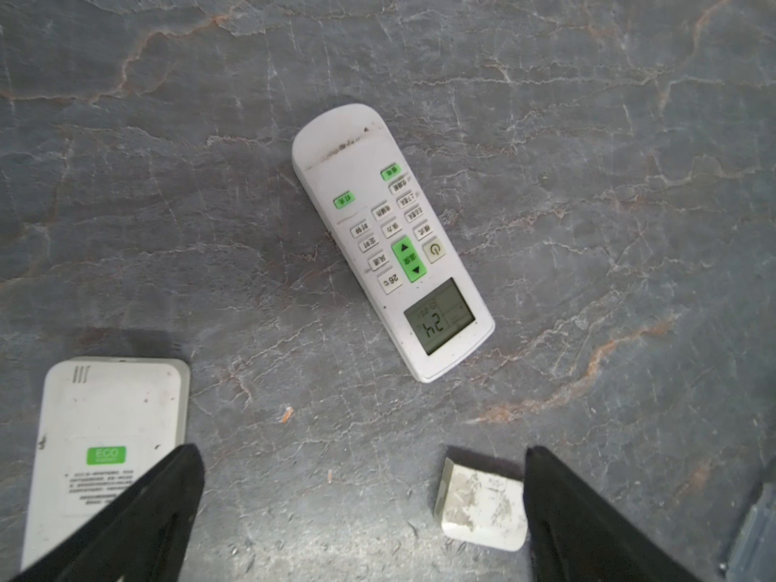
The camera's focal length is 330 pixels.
Starting at the middle of the photo, does the path to the white remote control head away from or towards the right border?
=> away from
Would lifting the white remote control straight up in the picture leave it on the right side of the image?
=> no
